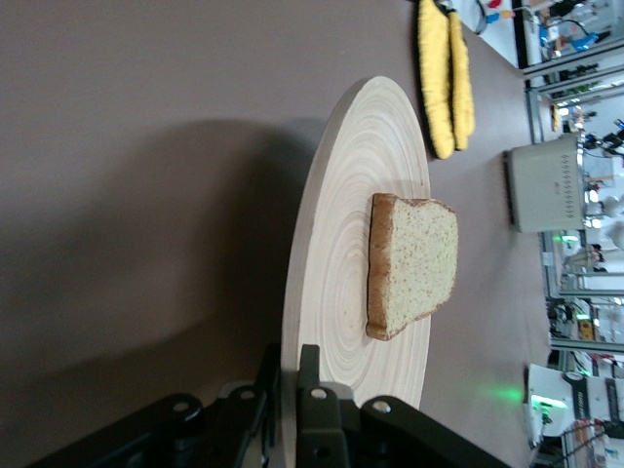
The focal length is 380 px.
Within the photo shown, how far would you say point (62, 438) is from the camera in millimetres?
159

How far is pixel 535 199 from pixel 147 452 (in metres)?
1.16

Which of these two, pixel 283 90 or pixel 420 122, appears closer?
pixel 283 90

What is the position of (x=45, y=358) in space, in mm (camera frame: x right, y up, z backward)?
(-112, -50, -155)

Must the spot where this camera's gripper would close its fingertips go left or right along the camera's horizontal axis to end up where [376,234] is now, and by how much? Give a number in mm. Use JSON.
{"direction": "right", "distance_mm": 55}

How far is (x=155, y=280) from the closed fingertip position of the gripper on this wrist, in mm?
90

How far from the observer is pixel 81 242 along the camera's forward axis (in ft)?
0.56

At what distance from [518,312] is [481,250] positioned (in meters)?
0.44

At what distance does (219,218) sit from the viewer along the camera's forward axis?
0.23 m

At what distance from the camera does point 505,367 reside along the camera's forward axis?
890 mm

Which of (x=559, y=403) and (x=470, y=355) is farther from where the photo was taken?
(x=559, y=403)

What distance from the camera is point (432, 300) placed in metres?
0.33

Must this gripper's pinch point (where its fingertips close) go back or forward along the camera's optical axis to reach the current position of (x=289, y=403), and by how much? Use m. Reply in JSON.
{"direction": "back", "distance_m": 0.026}

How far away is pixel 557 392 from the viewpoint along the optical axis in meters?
1.05

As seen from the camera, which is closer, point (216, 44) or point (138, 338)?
point (138, 338)

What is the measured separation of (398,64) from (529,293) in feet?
3.58

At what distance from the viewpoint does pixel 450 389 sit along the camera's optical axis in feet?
1.84

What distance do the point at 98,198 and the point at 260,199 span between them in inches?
4.30

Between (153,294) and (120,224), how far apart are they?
3.9 cm

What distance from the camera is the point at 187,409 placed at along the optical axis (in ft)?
0.36

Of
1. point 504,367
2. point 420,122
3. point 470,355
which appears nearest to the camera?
point 420,122

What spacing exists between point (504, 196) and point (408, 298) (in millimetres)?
875

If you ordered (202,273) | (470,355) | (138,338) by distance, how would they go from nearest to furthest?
(138,338), (202,273), (470,355)

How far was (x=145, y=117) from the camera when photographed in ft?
0.65

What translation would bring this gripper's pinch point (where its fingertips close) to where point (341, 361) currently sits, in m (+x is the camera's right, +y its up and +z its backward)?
(0.028, -0.019, -0.085)

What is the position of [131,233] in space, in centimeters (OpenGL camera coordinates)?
(-9.2, 0.2, -18.8)

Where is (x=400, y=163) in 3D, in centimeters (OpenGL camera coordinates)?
(6.7, 5.9, -29.7)
